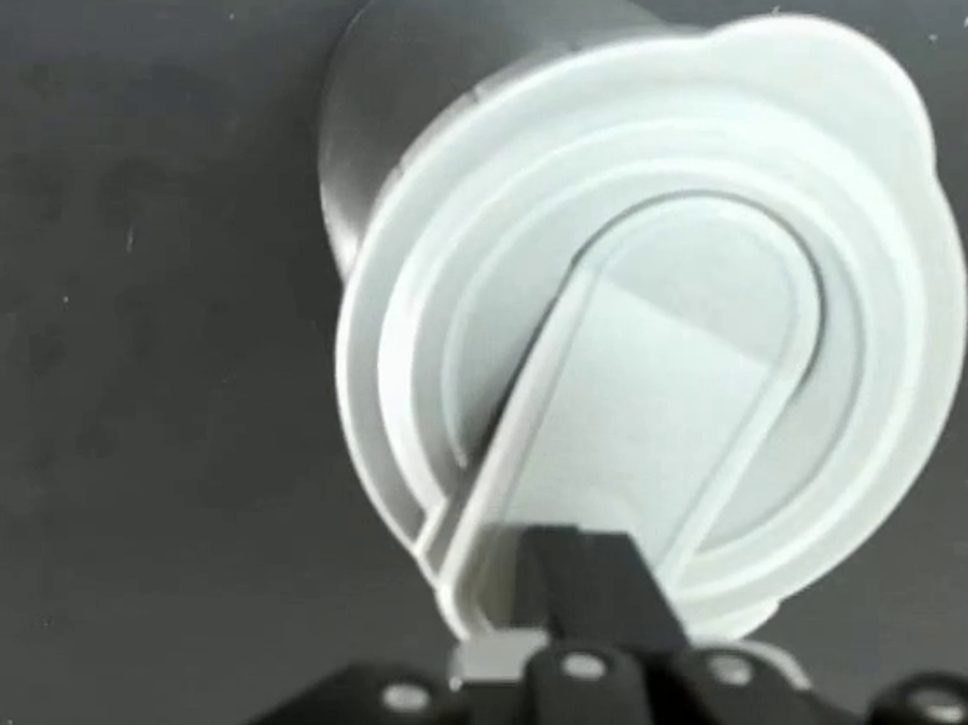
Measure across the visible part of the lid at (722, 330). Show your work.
Real span ≈ 8.6 cm
Opposite edges: (337, 391), (964, 293)
Span in the image = √((964 − 337)² + (391 − 293)²) = 635 px
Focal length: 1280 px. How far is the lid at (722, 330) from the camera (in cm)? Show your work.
Distance from the camera = focal length × real span / span in the image = 1280 × 8.6 / 635 = 17.3 cm
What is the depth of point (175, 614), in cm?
46.6
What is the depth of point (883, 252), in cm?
16.9
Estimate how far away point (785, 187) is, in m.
0.165
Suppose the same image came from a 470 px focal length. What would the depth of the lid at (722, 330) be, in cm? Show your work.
Distance from the camera = focal length × real span / span in the image = 470 × 8.6 / 635 = 6.4 cm
